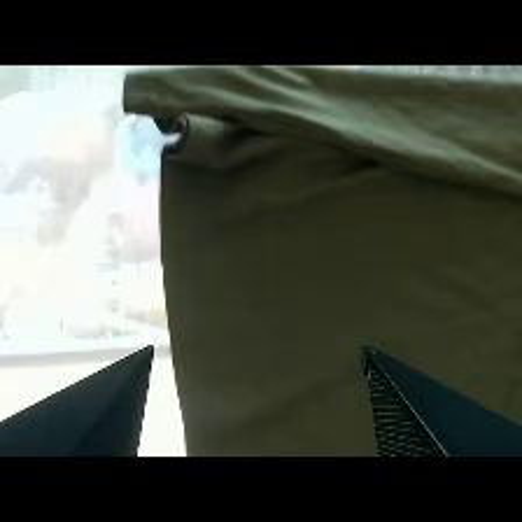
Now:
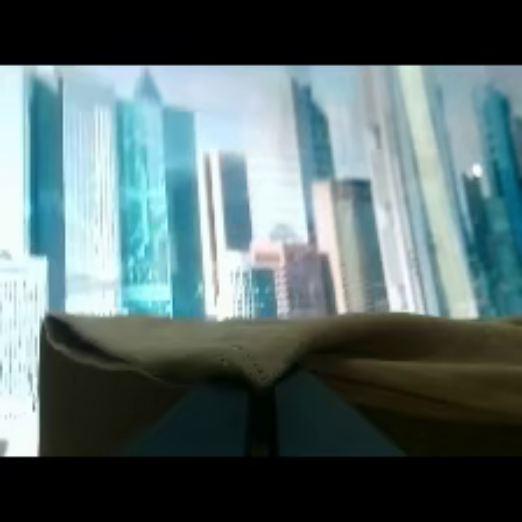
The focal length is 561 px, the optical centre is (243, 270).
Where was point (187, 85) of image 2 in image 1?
out of view
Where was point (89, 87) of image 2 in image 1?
out of view
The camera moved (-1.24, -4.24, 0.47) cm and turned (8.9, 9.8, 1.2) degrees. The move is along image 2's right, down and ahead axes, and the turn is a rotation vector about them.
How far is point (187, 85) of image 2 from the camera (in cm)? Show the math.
Same point in image 1: out of view, so can't triangulate
Depth ≈ 48.4 cm
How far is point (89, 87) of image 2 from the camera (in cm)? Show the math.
Same point in image 1: out of view, so can't triangulate
Depth ≈ 45.1 cm
